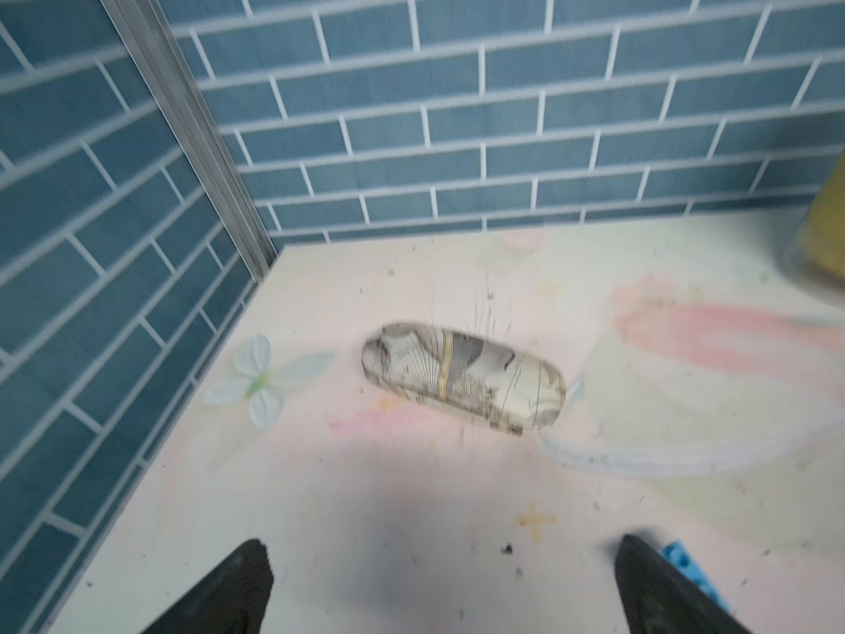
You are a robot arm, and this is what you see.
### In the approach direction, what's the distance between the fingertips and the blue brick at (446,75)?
15.1 in.

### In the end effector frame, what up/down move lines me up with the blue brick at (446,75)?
5.9 in up.

